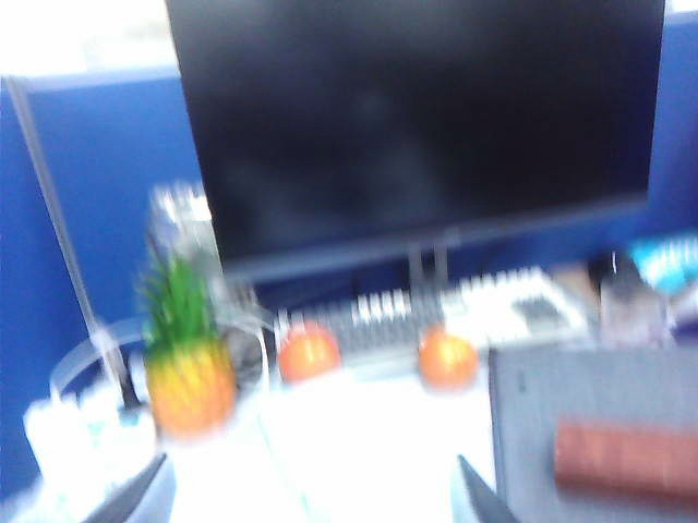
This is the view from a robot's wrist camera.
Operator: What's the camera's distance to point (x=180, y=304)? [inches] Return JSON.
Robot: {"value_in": 22.1}
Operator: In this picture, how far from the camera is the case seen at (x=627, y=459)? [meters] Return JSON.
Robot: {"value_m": 0.421}
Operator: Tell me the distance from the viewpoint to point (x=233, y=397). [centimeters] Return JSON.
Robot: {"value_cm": 61.3}
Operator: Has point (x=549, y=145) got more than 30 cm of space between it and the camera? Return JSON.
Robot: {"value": true}
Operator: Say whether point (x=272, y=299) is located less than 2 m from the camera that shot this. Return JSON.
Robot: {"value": true}
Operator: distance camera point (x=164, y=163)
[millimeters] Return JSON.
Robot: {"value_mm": 712}
